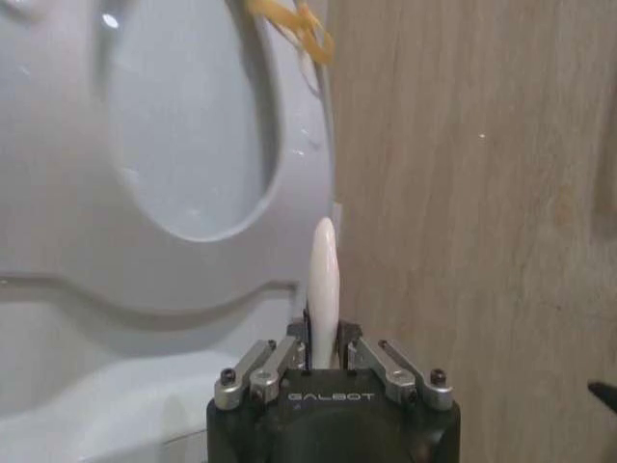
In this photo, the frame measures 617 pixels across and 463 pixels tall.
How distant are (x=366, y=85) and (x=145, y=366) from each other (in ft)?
2.222

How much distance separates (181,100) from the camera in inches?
14.92

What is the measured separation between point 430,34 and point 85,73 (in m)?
0.656

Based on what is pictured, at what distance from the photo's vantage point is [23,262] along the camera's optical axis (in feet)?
0.760

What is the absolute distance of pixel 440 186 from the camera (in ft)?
2.072

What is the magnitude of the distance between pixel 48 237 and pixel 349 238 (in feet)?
2.028

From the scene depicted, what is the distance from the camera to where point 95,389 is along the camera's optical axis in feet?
0.961

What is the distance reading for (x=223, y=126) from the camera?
408mm

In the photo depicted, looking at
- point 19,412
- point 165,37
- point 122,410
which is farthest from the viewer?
point 165,37

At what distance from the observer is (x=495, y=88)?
57.7cm

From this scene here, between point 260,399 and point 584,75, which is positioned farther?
point 584,75

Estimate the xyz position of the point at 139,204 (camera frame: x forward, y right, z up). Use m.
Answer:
(0.281, -0.152, 0.021)

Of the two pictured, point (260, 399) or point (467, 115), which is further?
point (467, 115)

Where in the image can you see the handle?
(323, 275)

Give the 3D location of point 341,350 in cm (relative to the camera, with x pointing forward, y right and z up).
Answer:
(19.4, 2.0, -5.3)

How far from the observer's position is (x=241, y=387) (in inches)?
5.30

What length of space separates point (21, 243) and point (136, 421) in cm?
14.8

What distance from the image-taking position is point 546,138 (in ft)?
1.687
